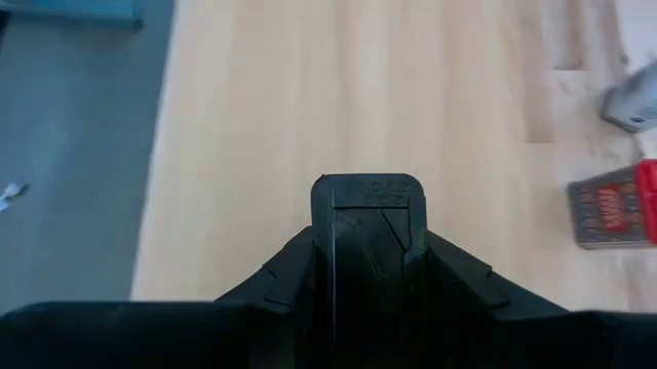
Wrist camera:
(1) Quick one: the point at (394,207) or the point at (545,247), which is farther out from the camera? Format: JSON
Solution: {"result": "point at (545,247)"}
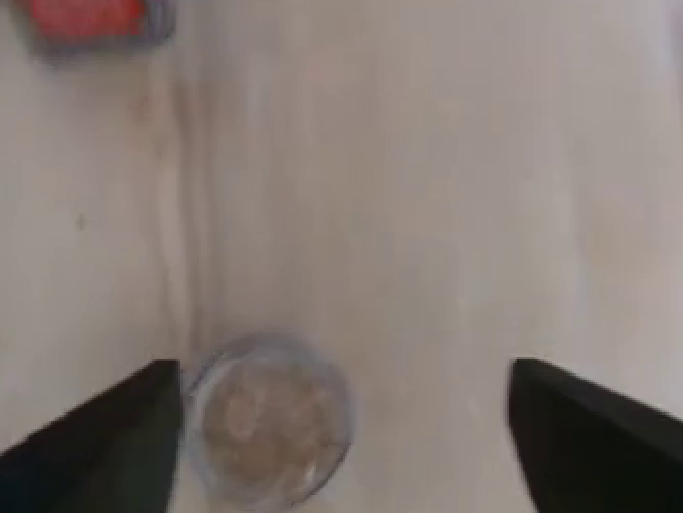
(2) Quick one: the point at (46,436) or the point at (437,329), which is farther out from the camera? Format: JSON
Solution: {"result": "point at (437,329)"}
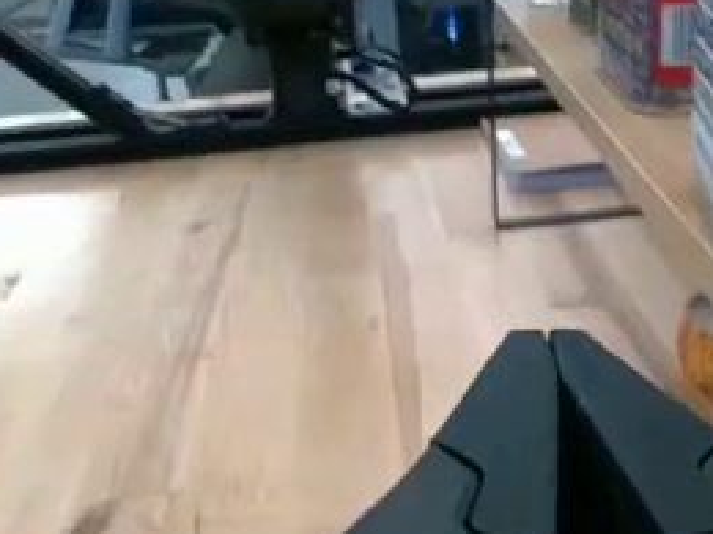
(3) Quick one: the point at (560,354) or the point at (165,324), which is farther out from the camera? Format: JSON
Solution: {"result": "point at (165,324)"}
